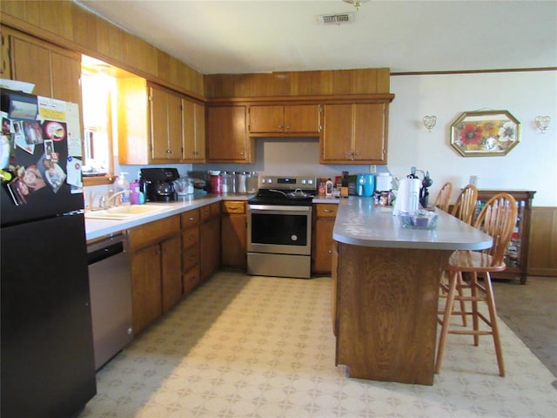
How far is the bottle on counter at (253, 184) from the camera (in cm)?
476.4
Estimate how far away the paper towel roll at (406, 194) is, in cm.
256.4
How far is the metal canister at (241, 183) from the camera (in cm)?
472.9
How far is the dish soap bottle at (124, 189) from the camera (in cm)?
326.8
